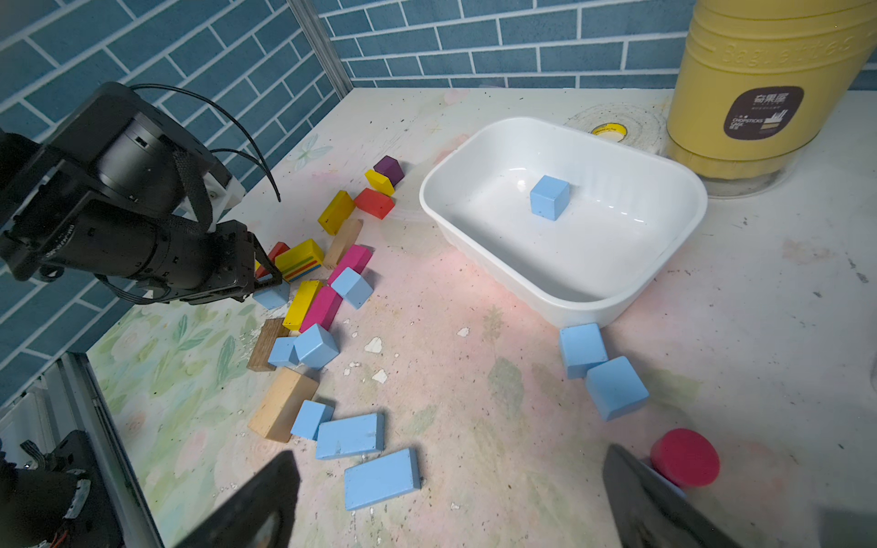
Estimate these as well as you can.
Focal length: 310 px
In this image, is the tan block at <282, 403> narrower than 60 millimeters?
yep
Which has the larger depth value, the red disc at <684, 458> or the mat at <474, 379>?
mat
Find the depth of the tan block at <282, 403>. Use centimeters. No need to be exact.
30
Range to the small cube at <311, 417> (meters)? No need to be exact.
0.30
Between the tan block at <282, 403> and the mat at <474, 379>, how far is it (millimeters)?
190
